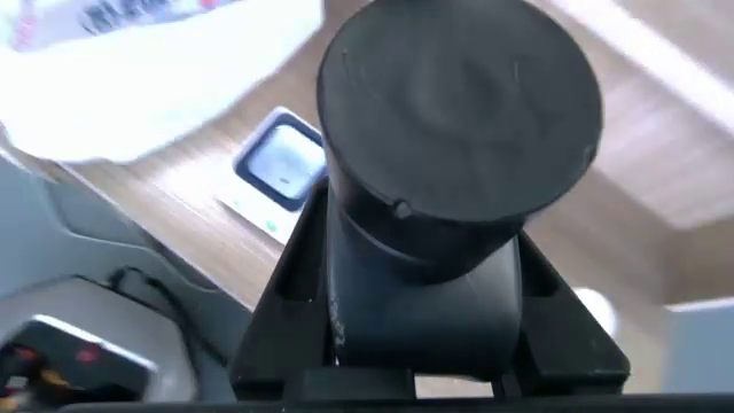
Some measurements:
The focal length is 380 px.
<question>Quick one: depth of the point at 251,178, in inches? Round it.</question>
<answer>15</answer>
<question>Check whether the distance from the camera to the point at 540,325 exceeds 1 in. Return a boolean.</question>
<answer>true</answer>
<question>Am I right that the point at 155,212 is closer to the camera than the point at 633,107, or not? Return a boolean.</question>
<answer>true</answer>
<question>Camera-to-point at 547,238 range, in inches? Round it.</question>
<answer>21</answer>
<question>Need depth of the point at 68,57 from the camera. I need it in inches. Round it.</question>
<answer>13</answer>
<question>What depth would a depth sensor at the camera report for the point at 673,118, in inches? Round it.</question>
<answer>19</answer>
<question>Estimate how far the point at 547,238 lies from the point at 633,107 in the physical scene. I need it in inches. Round it.</question>
<answer>8</answer>
